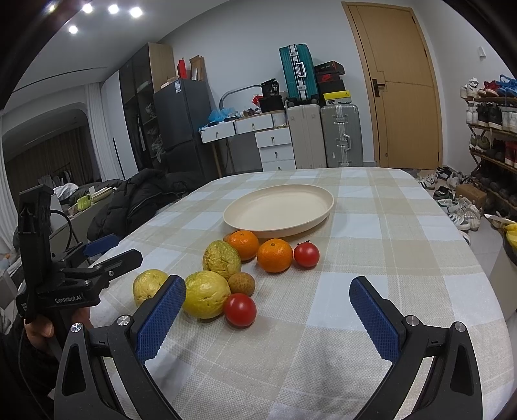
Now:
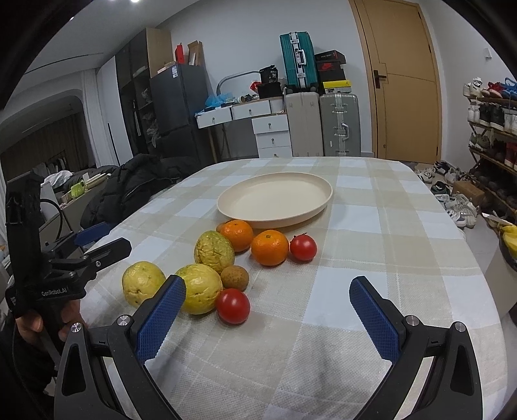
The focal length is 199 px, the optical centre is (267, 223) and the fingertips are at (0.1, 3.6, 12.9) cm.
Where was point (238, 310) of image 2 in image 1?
[244, 313]
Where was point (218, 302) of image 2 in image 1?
[225, 306]
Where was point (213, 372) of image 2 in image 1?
[220, 373]
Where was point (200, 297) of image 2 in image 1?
[209, 301]
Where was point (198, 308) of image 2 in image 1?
[206, 311]
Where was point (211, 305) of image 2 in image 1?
[219, 309]
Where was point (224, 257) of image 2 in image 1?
[231, 264]
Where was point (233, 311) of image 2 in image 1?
[240, 315]
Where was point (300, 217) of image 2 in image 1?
[303, 227]
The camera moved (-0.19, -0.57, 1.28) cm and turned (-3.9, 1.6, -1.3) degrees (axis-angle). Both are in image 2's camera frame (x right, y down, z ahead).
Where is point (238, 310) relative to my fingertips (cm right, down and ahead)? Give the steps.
Same point in image 1: (244, 313)
Lens distortion: small
Without the rotation = (244, 313) rotated by (3.9, -1.6, 1.3) degrees = (237, 297)
Disparity in y = 297 - 310 = -13 px
Pixels from centre = 297 - 223 = 74 px
Depth = (focal length × move down - pixels from centre × move ahead) / disparity = (199 × (-0.57) - 74 × 1.28) / (-13) = (-113.43 - 94.72) / (-13) = -208.15 / (-13) = 16.0 cm
Right of the camera ≈ -2.6 cm
Down from the camera ≈ 7.5 cm
From the fingertips = (right, down, depth) - fingertips = (-2.6, 7.5, 16.0) - (0.1, 3.6, 12.9) = (-2.7, 3.9, 3.1) cm
Between the fingers? no
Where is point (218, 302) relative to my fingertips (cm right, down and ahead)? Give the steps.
Same point in image 1: (225, 306)
Lens distortion: small
Without the rotation = (225, 306) rotated by (3.9, -1.6, 1.3) degrees = (219, 290)
Disparity in y = 290 - 302 = -12 px
Pixels from centre = 290 - 223 = 67 px
Depth = (focal length × move down - pixels from centre × move ahead) / disparity = (199 × (-0.57) - 67 × 1.28) / (-12) = (-113.43 - 85.76) / (-12) = -199.19 / (-12) = 16.6 cm
Right of the camera ≈ -4.5 cm
Down from the camera ≈ 7.1 cm
From the fingertips = (right, down, depth) - fingertips = (-4.5, 7.1, 16.6) - (0.1, 3.6, 12.9) = (-4.6, 3.5, 3.7) cm
Between the fingers? no
